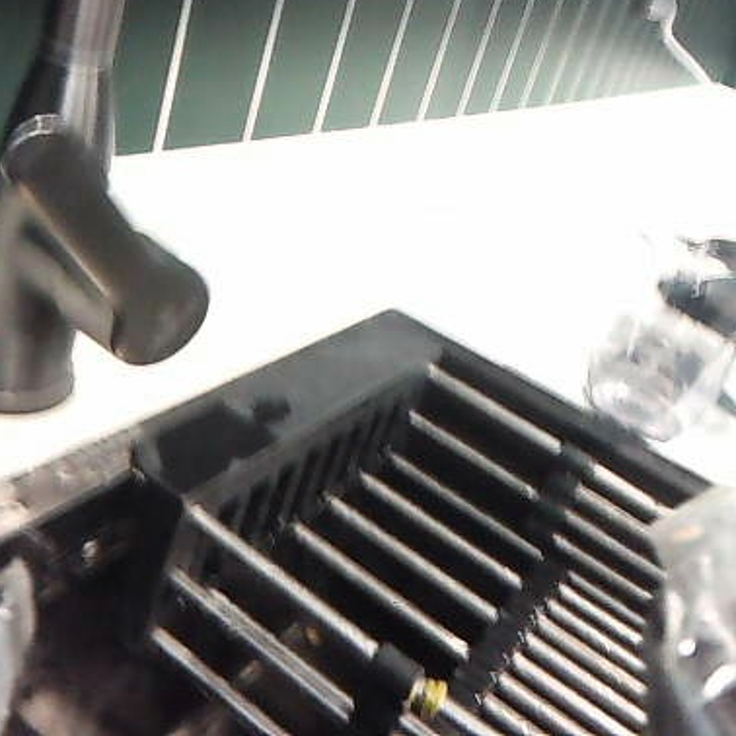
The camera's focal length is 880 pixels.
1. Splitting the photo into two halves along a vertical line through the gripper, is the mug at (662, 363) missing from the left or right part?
left
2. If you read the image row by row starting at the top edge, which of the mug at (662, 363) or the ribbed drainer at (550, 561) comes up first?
the mug
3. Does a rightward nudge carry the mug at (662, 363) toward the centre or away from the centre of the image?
away from the centre
